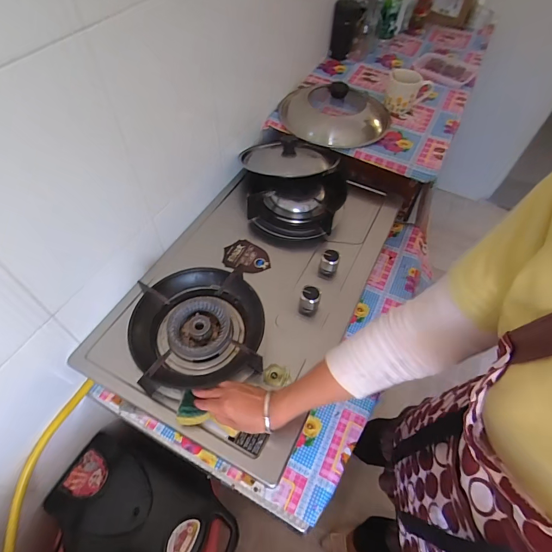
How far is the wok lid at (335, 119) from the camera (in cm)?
98.1
